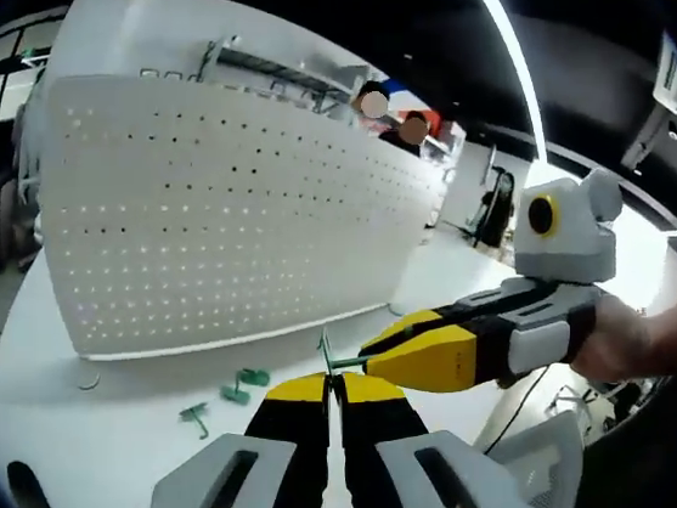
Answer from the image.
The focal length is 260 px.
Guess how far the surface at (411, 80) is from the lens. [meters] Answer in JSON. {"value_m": 3.156}
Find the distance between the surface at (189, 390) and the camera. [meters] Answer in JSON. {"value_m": 0.276}
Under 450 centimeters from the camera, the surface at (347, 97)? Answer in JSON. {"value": true}
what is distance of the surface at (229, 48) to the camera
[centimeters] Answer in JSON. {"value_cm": 143.8}
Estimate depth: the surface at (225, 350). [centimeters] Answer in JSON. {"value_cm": 37.2}
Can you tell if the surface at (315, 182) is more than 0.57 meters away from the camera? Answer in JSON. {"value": false}
